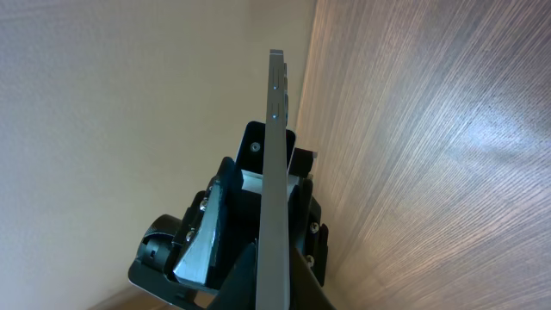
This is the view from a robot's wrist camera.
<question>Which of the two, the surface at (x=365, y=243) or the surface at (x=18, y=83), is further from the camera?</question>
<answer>The surface at (x=365, y=243) lies farther out.</answer>
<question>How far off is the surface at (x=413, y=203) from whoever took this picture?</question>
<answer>16.5 inches, roughly.</answer>
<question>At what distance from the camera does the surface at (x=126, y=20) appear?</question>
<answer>The depth is 12.7 inches.</answer>
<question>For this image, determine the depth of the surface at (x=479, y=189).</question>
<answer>Close to 12.5 inches.</answer>
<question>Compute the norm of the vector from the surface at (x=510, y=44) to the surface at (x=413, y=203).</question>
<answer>Best guess: 9.7 inches.</answer>
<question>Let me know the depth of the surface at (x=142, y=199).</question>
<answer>Estimated at 22.2 inches.</answer>
